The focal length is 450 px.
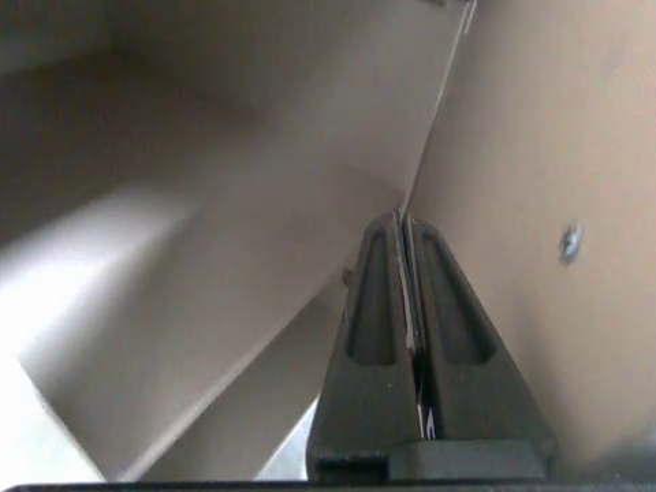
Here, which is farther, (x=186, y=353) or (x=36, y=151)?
(x=36, y=151)

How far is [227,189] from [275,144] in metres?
0.101

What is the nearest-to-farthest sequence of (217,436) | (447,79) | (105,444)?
1. (105,444)
2. (447,79)
3. (217,436)

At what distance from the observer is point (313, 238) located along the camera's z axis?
0.449 m

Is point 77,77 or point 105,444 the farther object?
point 77,77

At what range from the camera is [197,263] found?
410 millimetres

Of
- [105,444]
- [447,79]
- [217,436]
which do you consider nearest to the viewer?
[105,444]

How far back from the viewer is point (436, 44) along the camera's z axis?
39.5 centimetres

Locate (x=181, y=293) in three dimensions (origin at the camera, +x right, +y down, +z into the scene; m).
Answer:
(-0.122, 0.040, 0.385)

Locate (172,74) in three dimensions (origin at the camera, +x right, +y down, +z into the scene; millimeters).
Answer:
(-206, -229, 615)

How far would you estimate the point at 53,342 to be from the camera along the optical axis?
33.9 centimetres

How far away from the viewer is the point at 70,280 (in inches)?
14.84

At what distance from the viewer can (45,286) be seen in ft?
1.216

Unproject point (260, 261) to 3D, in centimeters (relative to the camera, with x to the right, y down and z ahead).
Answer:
(-6.2, 1.5, 42.1)

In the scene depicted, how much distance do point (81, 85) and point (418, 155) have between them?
42.4 cm

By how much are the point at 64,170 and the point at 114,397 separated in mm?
258

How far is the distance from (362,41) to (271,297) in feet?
0.857

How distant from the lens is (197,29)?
0.550 meters

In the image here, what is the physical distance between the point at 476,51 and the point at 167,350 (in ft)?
1.138

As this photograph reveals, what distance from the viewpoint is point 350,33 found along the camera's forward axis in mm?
437

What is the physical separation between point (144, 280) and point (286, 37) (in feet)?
0.955

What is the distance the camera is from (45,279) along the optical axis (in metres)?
0.374
